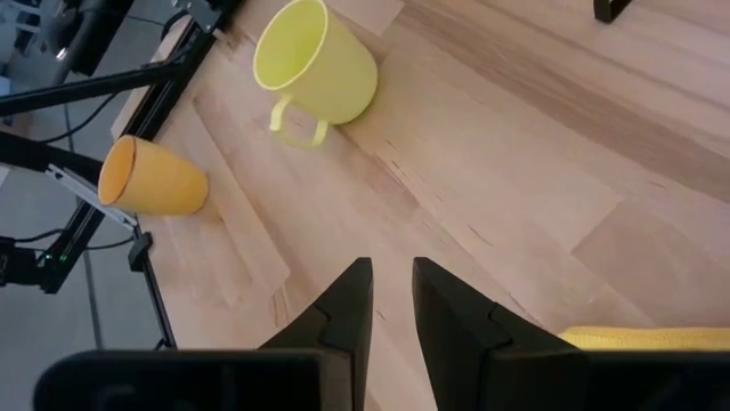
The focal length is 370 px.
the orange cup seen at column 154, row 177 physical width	82 mm
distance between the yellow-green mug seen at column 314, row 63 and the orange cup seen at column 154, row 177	255 mm
